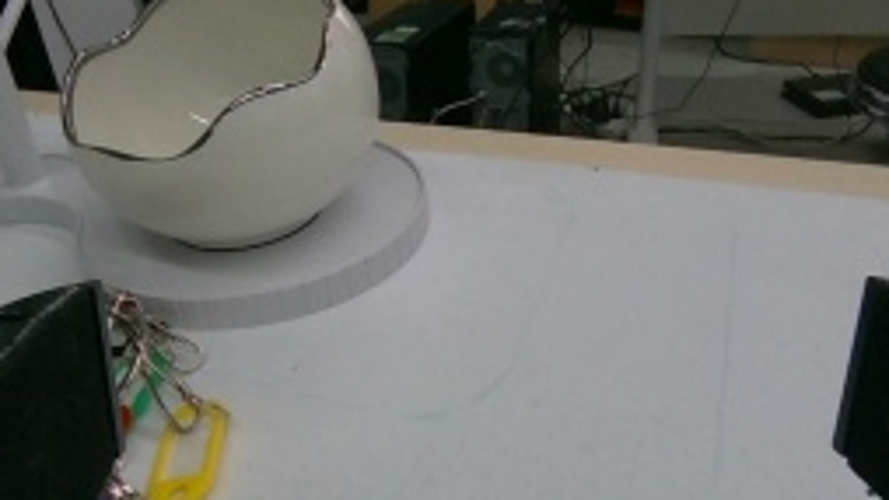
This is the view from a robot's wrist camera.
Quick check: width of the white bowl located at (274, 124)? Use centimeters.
12.0 centimeters

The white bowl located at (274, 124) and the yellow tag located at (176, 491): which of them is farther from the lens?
the white bowl

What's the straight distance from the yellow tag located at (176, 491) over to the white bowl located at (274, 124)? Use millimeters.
134 millimeters

